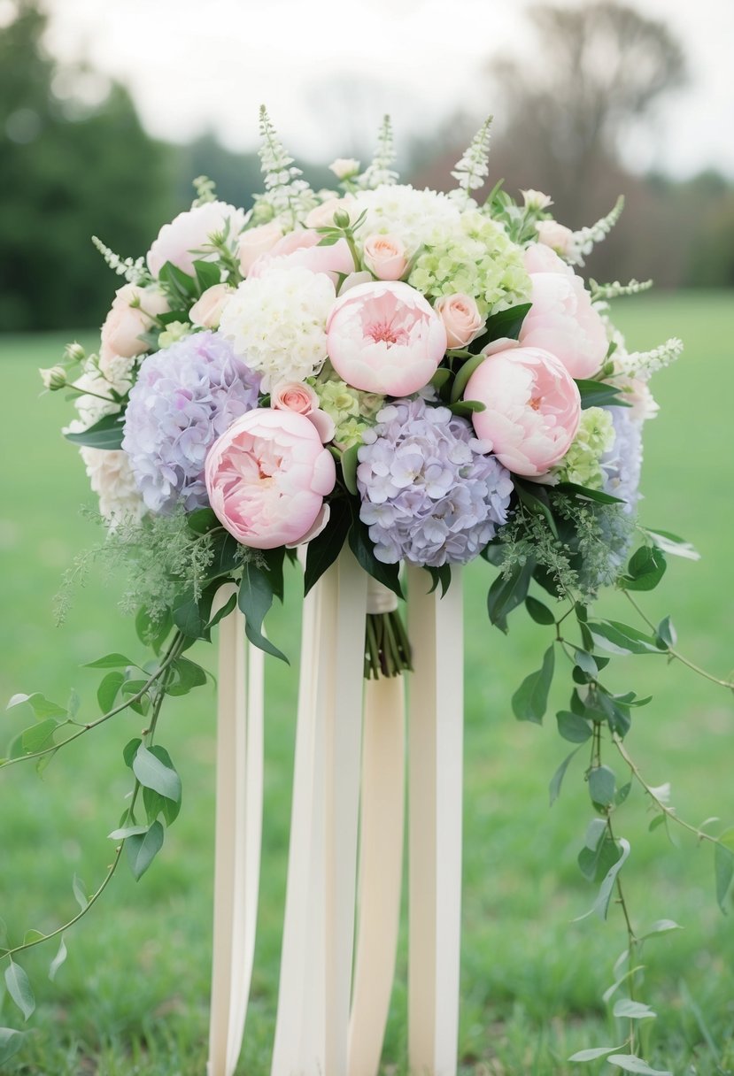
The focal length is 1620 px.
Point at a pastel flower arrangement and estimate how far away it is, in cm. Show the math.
Position in the image: (364, 383)
Edge pixels: (45, 374), (648, 392)
Size in the image = √((648 - 45)² + (392 - 374)²) = 603 px
Real size ≈ 45.6 cm
Distance from the camera = focal length × real size / size in the image = 1620 × 45.6 / 603 = 122.5 cm
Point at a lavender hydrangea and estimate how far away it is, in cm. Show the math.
Position in the image: (183, 417)
Edge pixels: (149, 507), (215, 333)
Size in the image = √((215 - 149)² + (507 - 333)²) = 186 px
Real size ≈ 14.0 cm
Distance from the camera = focal length × real size / size in the image = 1620 × 14.0 / 186 = 121.9 cm
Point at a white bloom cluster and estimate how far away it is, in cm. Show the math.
Position in the image: (280, 323)
Edge pixels: (261, 389), (301, 267)
Size in the image = √((301 - 261)² + (389 - 267)²) = 128 px
Real size ≈ 9.6 cm
Distance from the camera = focal length × real size / size in the image = 1620 × 9.6 / 128 = 121.5 cm
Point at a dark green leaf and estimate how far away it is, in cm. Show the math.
Position in the image: (326, 544)
Edge pixels: (304, 592), (345, 503)
Size in the image = √((345 - 304)² + (592 - 503)²) = 98 px
Real size ≈ 7.5 cm
Distance from the camera = focal length × real size / size in the image = 1620 × 7.5 / 98 = 124.0 cm
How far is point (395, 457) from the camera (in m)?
1.172
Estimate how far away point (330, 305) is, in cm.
121.4
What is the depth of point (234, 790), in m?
1.464
